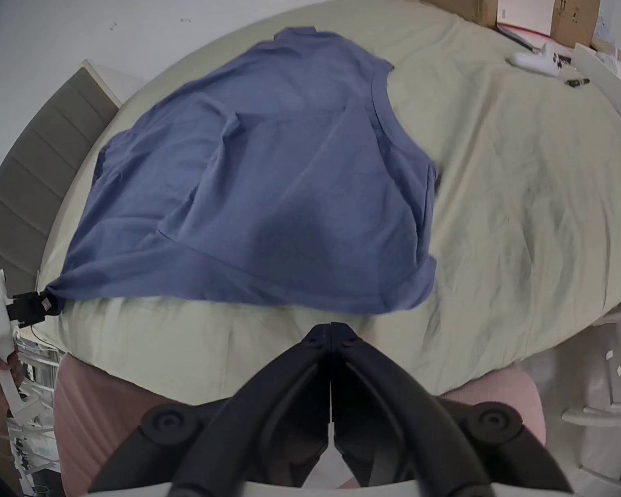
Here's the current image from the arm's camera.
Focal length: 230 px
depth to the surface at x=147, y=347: 18.4 cm
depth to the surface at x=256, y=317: 16.4 cm
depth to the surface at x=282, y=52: 35.3 cm
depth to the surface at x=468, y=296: 12.7 cm
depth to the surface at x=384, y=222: 15.8 cm
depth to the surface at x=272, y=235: 18.2 cm
